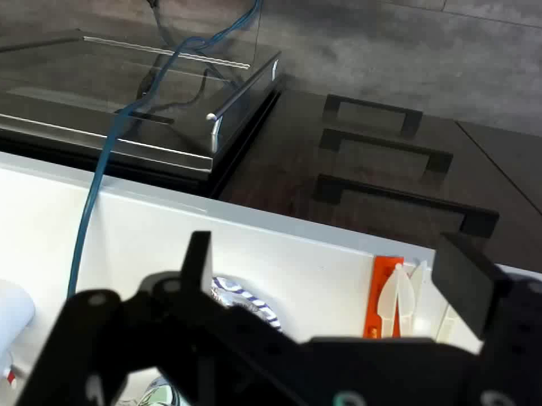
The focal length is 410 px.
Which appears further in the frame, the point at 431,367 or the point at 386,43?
the point at 386,43

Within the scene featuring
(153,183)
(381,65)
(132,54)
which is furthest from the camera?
(381,65)

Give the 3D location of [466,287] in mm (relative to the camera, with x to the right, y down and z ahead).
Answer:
(64, 28, 141)

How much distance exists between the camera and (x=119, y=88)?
73.7 cm

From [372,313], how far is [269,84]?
63.0cm

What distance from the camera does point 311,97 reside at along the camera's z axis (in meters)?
1.132

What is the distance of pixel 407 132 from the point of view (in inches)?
37.25

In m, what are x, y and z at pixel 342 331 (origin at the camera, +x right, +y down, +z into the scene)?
(0.080, 0.145, 0.470)

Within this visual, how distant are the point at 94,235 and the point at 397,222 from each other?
0.354 metres

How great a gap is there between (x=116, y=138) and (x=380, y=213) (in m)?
0.327

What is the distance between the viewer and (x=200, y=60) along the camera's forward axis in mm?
1105

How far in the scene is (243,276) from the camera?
45.6cm

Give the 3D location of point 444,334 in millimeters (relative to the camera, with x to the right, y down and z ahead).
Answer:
(182, 139, 450)

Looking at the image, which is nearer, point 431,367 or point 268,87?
point 431,367

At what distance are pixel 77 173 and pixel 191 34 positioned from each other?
34.80 inches

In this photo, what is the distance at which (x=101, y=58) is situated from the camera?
38.70 inches

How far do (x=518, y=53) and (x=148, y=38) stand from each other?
3.335 ft

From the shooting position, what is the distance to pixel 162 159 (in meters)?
0.476

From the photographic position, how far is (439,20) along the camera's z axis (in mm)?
1090

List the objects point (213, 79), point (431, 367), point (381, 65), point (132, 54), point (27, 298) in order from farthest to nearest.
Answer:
point (381, 65) → point (132, 54) → point (213, 79) → point (27, 298) → point (431, 367)

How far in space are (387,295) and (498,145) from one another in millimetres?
716

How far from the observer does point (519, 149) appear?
3.215 feet

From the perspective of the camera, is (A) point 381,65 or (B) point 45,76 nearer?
(B) point 45,76
